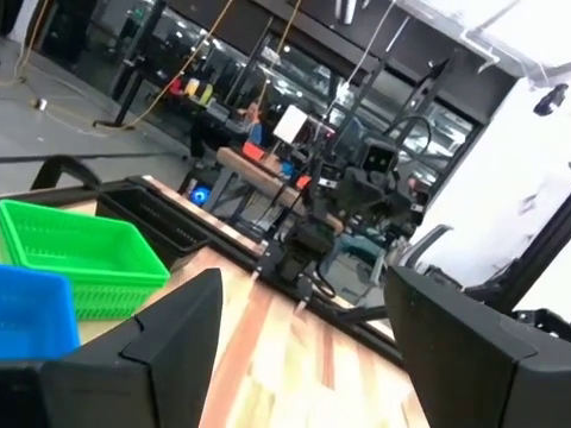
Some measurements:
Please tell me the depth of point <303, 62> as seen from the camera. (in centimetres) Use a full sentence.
Point <303, 62> appears at a camera distance of 467.9 cm.
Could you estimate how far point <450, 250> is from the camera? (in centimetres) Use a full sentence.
From where the picture was taken, point <450, 250> is about 500.8 cm away.
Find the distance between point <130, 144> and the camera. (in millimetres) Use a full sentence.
The range from the camera to point <130, 144> is 4484 mm.
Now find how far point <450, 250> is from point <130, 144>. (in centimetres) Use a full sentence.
Measured point to point, point <130, 144> and point <450, 250> are 418.0 cm apart.
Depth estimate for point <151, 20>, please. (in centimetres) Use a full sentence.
In this image, the depth of point <151, 20> is roughly 443.2 cm.
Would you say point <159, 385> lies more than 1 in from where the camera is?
yes
